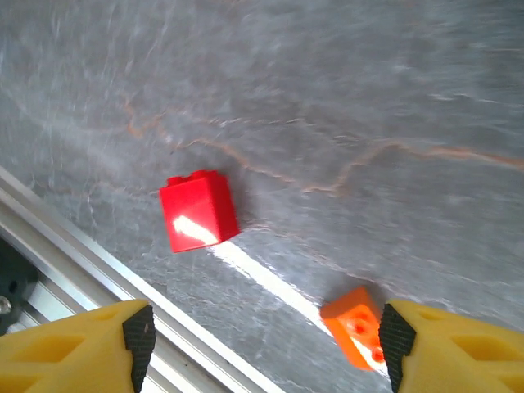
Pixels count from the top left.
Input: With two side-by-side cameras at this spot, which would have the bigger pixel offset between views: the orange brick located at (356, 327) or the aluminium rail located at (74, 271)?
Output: the orange brick
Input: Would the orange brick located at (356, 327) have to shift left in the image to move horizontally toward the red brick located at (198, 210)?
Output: yes
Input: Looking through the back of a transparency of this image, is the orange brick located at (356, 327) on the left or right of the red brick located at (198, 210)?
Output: left
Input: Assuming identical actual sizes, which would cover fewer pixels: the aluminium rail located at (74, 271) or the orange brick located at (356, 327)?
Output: the aluminium rail
